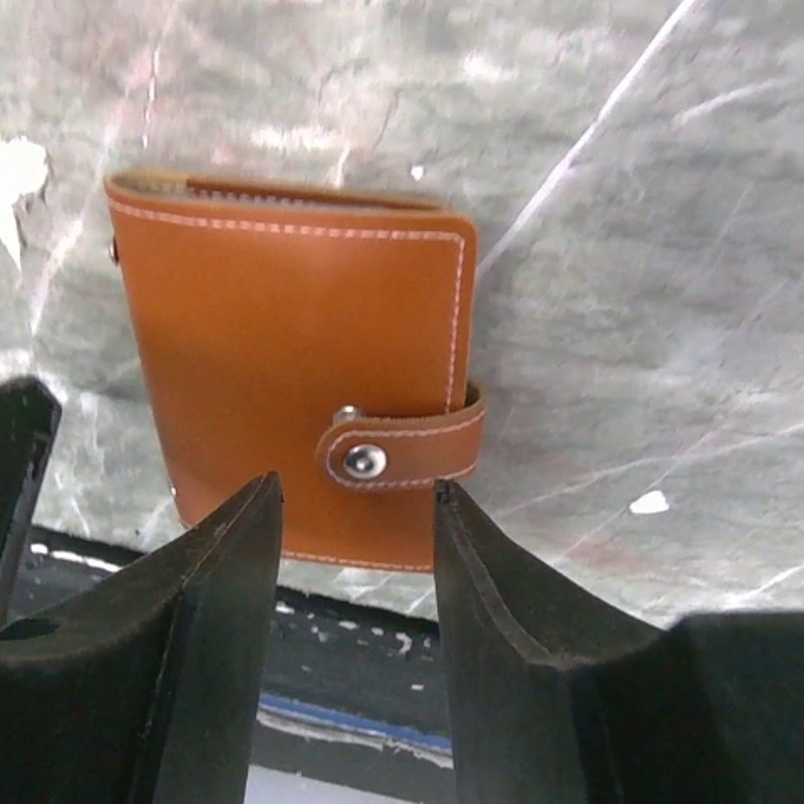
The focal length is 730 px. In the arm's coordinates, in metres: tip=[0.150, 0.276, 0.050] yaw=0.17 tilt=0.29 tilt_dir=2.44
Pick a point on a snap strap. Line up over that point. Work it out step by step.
Snap strap: at (384, 453)
Going straight down, the gripper lands at: (365, 447)
Error right in the picture ≈ 0.004 m
Error up in the picture ≈ -0.003 m
Picture right, in the arm's axes = (cos(yaw), sin(yaw)) = (cos(0.17), sin(0.17)) = (0.986, 0.169)
Picture up, in the arm's axes = (-sin(yaw), cos(yaw)) = (-0.169, 0.986)
Move = error right × picture right + error up × picture up = 0.004 × (0.986, 0.169) + (-0.003) × (-0.169, 0.986) = (0.004, -0.002) m
Target = tip + move = (0.150, 0.276) + (0.004, -0.002) = (0.154, 0.274) m
Distance to move = √(0.004² + (-0.002)²) = 0.004 m
Lined up to begin with (within 0.02 m)? 0.004 < 0.02, so yes
